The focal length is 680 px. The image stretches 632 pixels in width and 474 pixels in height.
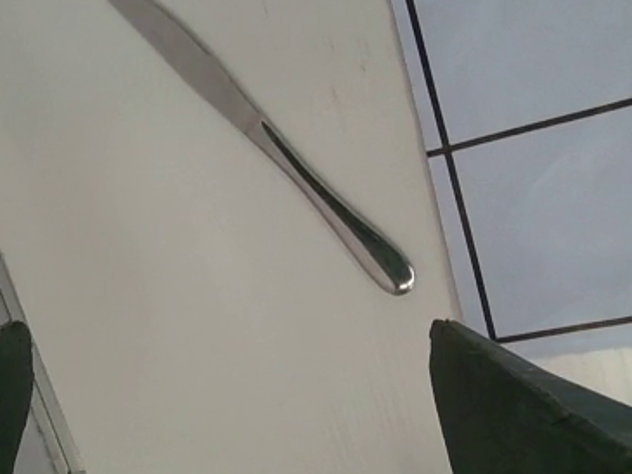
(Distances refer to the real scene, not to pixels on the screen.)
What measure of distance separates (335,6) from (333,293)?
4.84 inches

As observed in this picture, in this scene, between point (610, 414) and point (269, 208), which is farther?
point (269, 208)

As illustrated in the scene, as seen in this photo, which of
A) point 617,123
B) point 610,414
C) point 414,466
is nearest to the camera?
point 610,414

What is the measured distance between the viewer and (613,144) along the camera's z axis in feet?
0.87

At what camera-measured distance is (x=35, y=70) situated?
0.32 m

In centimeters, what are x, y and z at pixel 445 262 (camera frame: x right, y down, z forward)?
(5.4, 1.1, 29.2)

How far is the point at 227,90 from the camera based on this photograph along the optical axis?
296 millimetres

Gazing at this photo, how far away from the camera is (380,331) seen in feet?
1.01

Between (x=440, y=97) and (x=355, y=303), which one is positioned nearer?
(x=440, y=97)

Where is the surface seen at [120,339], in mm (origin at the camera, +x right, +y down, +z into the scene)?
(-102, 54, 342)

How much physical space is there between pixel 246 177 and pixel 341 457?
0.470 feet

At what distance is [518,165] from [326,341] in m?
0.11

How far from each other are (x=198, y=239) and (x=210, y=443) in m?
0.11

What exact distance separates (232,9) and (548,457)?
24.0 centimetres

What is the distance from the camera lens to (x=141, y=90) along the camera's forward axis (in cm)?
30.6

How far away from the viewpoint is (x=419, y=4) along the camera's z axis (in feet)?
0.89

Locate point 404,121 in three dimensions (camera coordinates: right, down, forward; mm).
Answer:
(35, -47, 282)

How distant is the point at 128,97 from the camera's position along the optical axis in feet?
1.01

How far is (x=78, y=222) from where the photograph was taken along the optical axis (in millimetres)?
331

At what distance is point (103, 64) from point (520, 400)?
0.26 m

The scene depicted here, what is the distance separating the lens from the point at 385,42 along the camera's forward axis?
27.6cm

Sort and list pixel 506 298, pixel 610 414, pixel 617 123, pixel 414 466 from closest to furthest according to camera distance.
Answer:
pixel 610 414 < pixel 617 123 < pixel 506 298 < pixel 414 466

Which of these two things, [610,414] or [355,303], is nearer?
[610,414]
